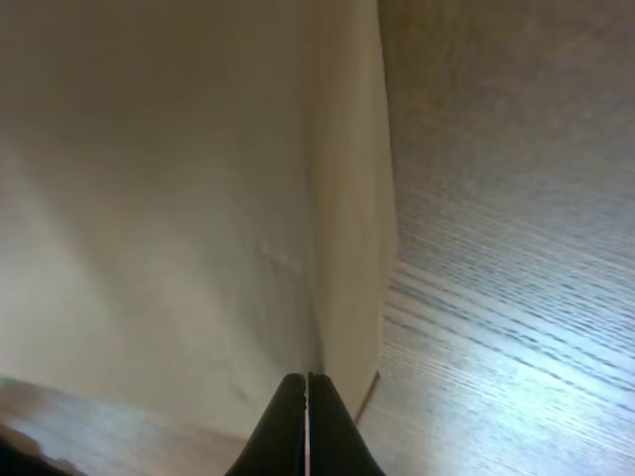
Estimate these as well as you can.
Is the surface at (x=248, y=233) or is the surface at (x=311, y=131) the farther one from the camera?
surface at (x=248, y=233)

Is the surface at (x=290, y=164) or is the surface at (x=500, y=124) the farther one from the camera?
surface at (x=290, y=164)

Is the surface at (x=291, y=120) or is the surface at (x=209, y=291) the farther one from the camera?
surface at (x=209, y=291)

Measure the straight-line distance from the surface at (x=290, y=164) to the surface at (x=311, y=131). (Unit: centimetres) Digits only.
2.0

What's the depth of the surface at (x=365, y=109) in this frame? (Unit: centimetres) Digits only.
18.5

